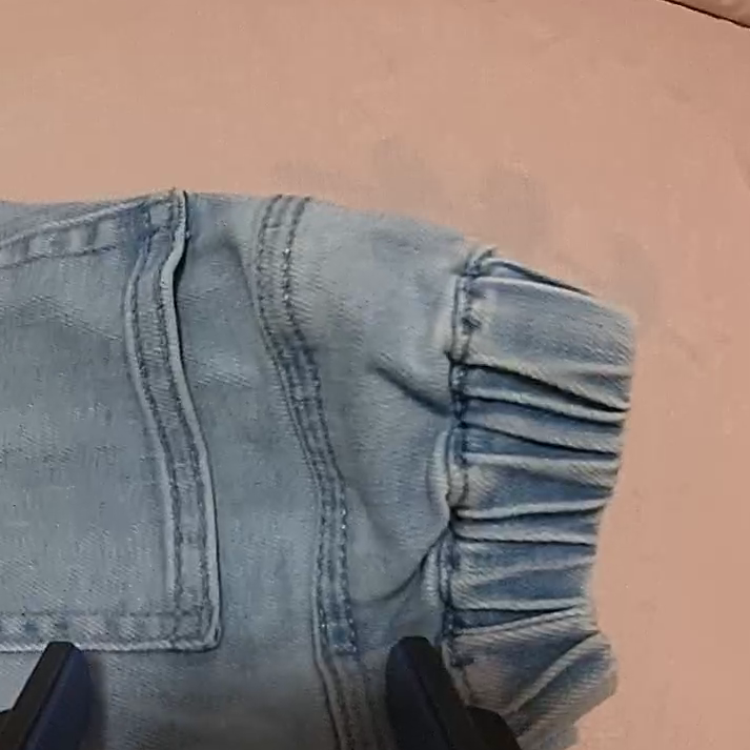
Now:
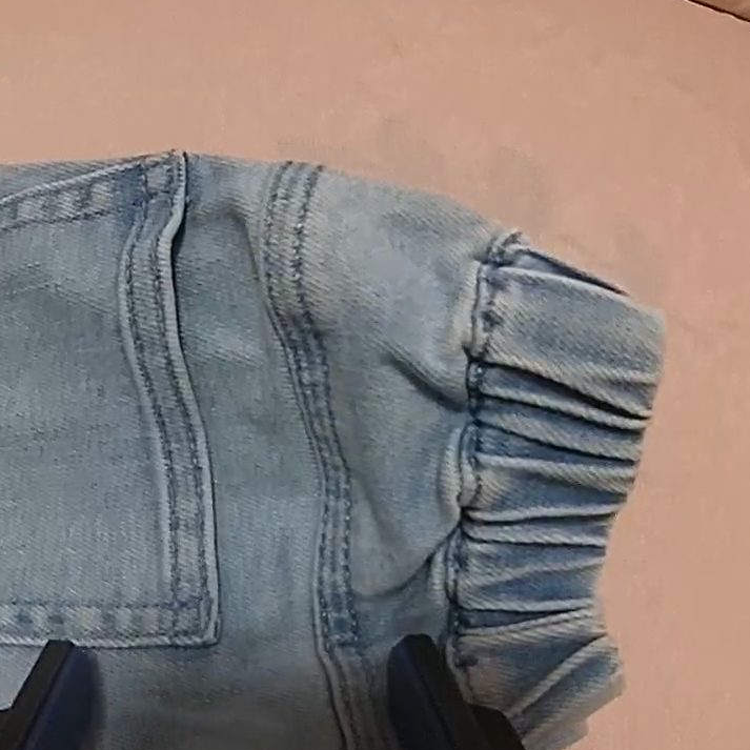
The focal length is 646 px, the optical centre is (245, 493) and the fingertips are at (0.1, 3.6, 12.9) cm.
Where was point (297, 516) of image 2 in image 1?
[295, 528]
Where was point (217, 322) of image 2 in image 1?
[216, 346]
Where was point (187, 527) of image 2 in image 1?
[190, 541]
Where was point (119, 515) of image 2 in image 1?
[126, 532]
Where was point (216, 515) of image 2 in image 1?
[217, 530]
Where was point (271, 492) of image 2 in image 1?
[271, 507]
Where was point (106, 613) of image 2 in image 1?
[110, 620]
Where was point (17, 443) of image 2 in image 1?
[28, 465]
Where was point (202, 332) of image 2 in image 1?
[202, 357]
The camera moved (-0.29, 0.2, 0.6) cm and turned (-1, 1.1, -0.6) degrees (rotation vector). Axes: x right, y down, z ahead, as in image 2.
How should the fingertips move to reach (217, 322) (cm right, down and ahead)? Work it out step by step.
Match in image 1: (216, 346)
Lens distortion: too large to triangulate
Depth by eye: about 11.3 cm
Right of the camera = (x - centre x) * depth / focal length = (217 - 245) * 11.3 / 646 = -0.5 cm
Down from the camera = (y - centre y) * depth / focal length = (322 - 493) * 11.3 / 646 = -3.0 cm
Offset = (right, down, depth) - fingertips = (-0.5, -3.0, 11.3) - (0.1, 3.6, 12.9) = (-0.6, -6.6, -1.6) cm
Between the fingers? no
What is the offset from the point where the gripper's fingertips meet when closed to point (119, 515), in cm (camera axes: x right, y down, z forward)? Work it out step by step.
Match in image 1: (126, 532)
Lens distortion: small
Without the rotation = (126, 532) rotated by (1, -1.1, 0.6) degrees = (113, 520)
Disparity in x = 113 - 119 = -6 px, too small to triangulate
Depth by eye: about 11.6 cm
Right of the camera = (x - centre x) * depth / focal length = (119 - 245) * 11.6 / 646 = -2.3 cm
Down from the camera = (y - centre y) * depth / focal length = (515 - 493) * 11.6 / 646 = 0.4 cm
Offset = (right, down, depth) - fingertips = (-2.3, 0.4, 11.6) - (0.1, 3.6, 12.9) = (-2.4, -3.2, -1.3) cm
Between the fingers? no
